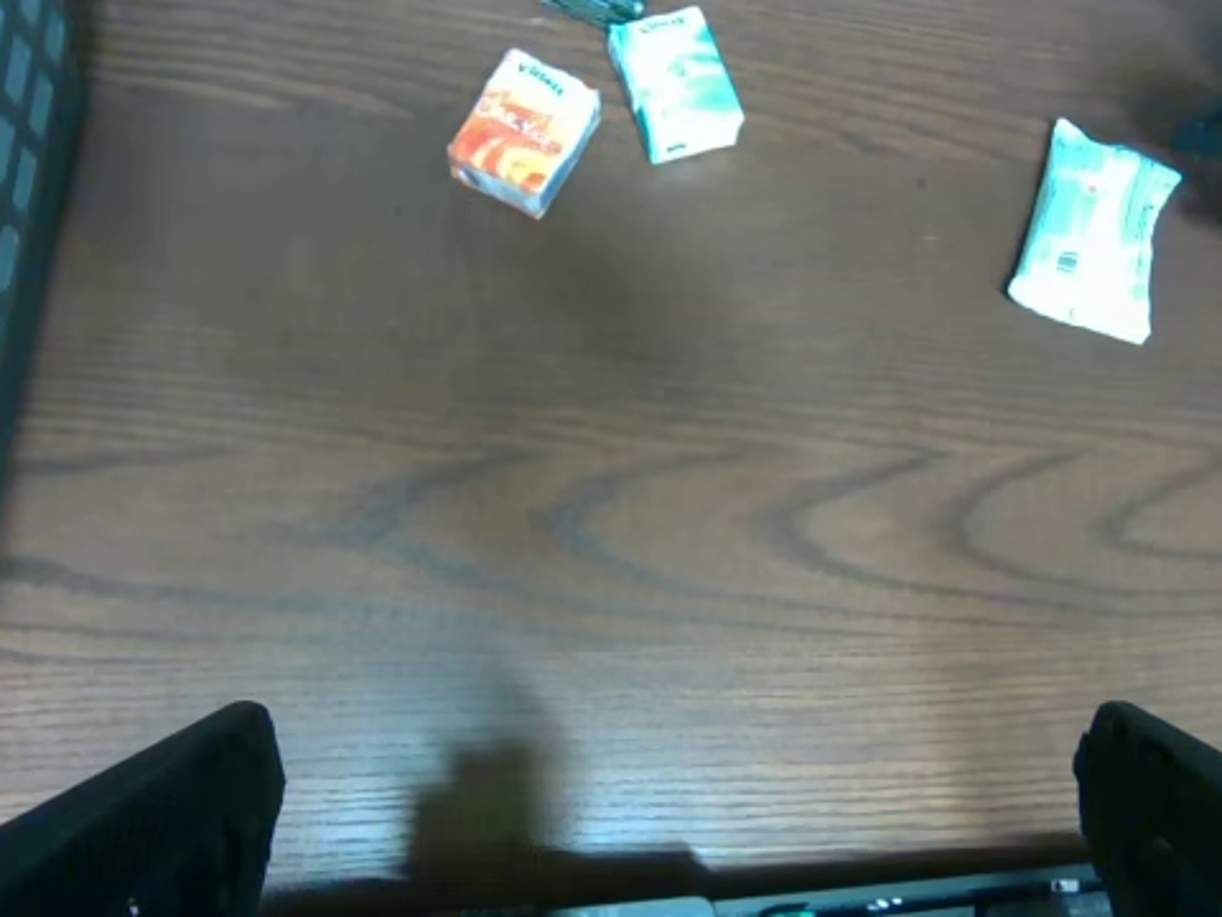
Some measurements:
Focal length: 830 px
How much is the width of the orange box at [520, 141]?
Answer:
about 5.6 centimeters
